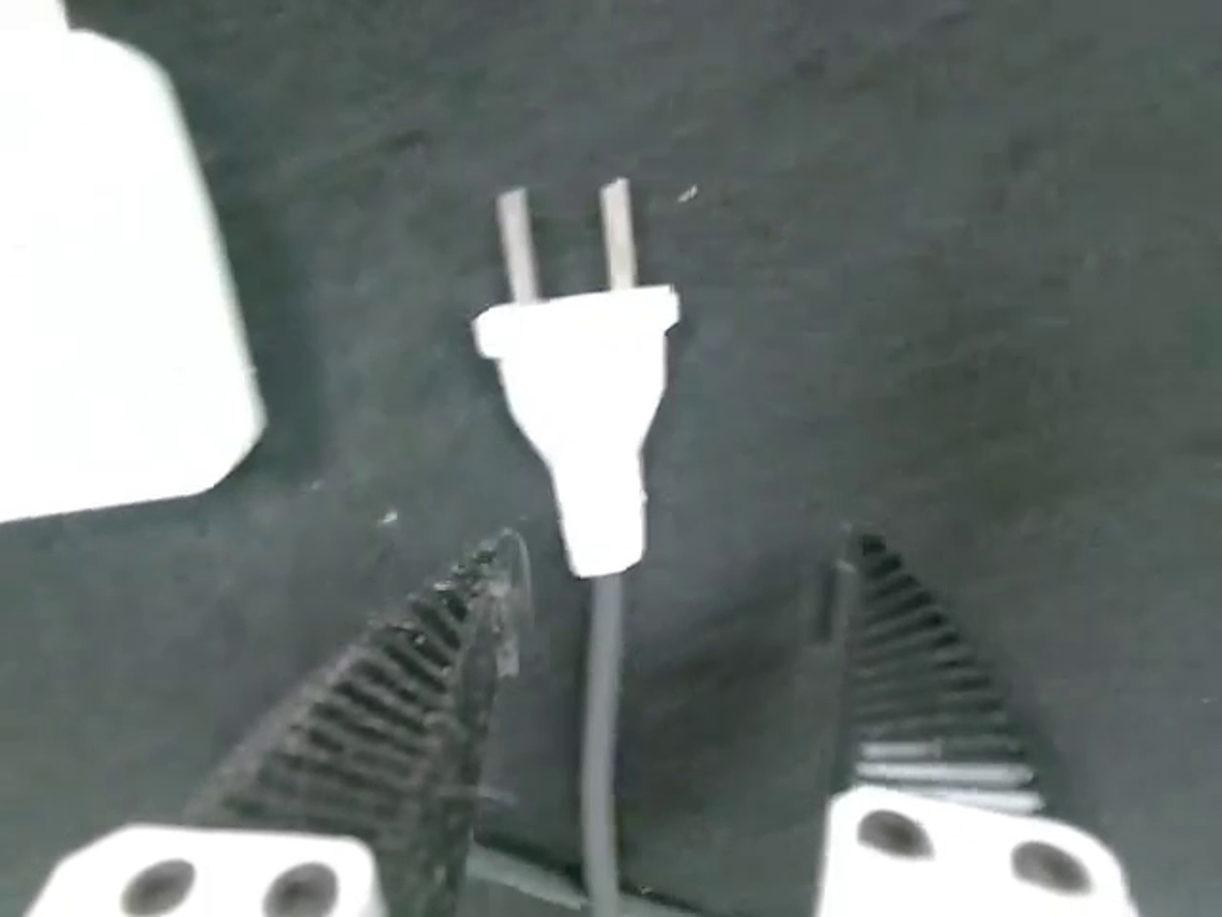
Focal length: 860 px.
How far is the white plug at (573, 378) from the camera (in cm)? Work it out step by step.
True span ≈ 2.3 cm
Edge pixels: (511, 405), (665, 339)
Span in pixels = sqrt((665 - 511)^2 + (405 - 339)^2) = 168 px
Distance = focal length * true span / span in pixels = 860 * 2.3 / 168 = 11.8 cm
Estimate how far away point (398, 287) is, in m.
0.115
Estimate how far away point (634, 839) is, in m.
0.153
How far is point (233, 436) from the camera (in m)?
0.107
